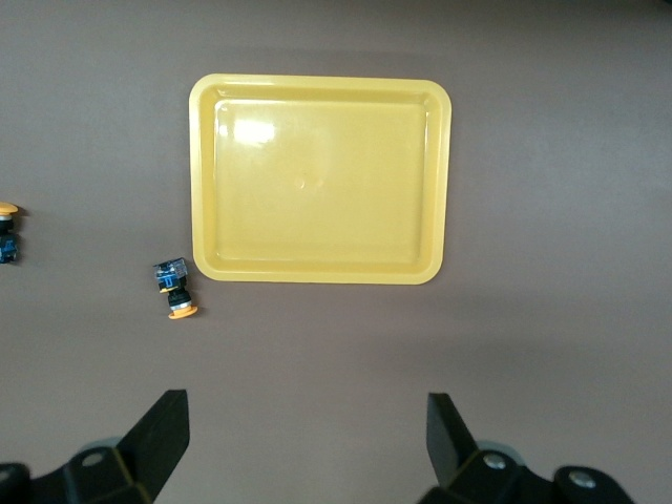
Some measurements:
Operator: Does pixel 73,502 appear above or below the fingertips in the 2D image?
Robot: below
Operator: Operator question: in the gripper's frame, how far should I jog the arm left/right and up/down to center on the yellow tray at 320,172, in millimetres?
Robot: 10 mm left and 124 mm up
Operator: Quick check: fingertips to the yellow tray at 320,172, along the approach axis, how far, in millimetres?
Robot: 406 mm
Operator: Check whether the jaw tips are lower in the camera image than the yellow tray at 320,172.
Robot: yes
